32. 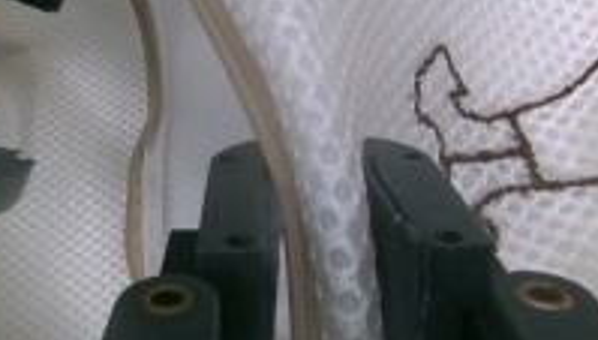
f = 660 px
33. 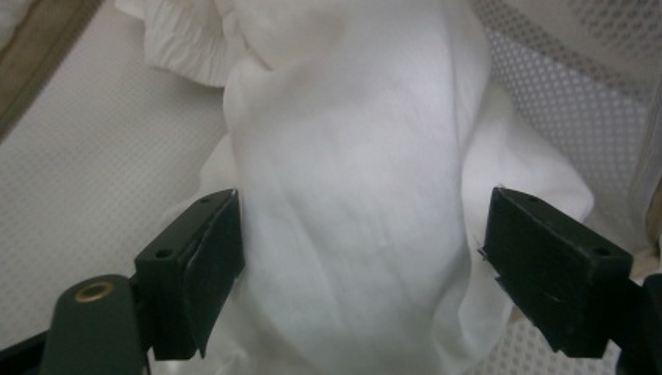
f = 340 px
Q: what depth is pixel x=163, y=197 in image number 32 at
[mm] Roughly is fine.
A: Around 213 millimeters.
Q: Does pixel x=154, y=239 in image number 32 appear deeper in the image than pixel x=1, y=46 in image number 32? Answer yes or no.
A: No.
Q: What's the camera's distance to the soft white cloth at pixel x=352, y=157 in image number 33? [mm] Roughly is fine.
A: Around 79 millimeters.
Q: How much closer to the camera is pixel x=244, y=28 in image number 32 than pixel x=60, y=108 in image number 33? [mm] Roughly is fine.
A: 105 millimeters.
